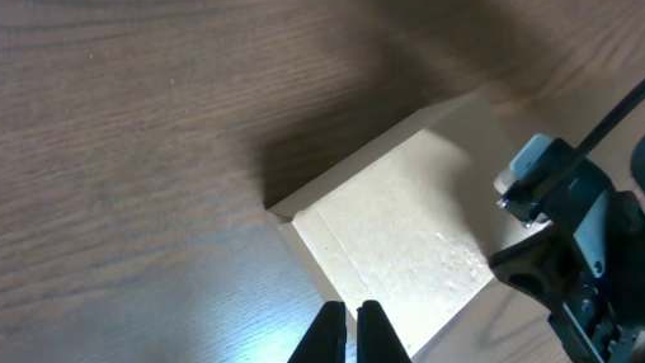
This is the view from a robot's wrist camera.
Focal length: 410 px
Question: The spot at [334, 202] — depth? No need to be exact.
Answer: Roughly 0.30 m

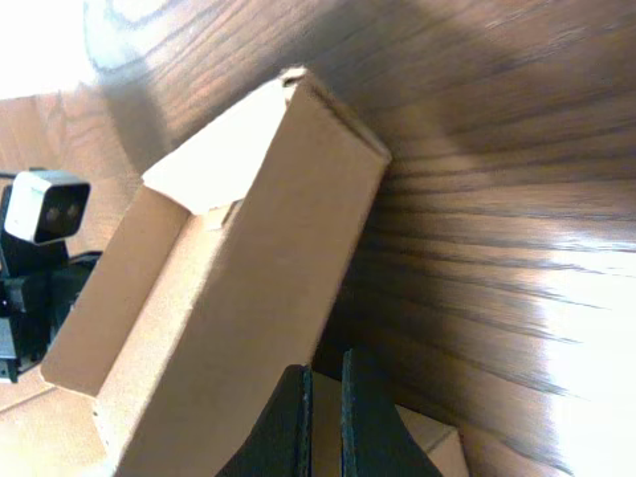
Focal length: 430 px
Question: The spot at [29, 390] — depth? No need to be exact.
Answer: Roughly 0.92 m

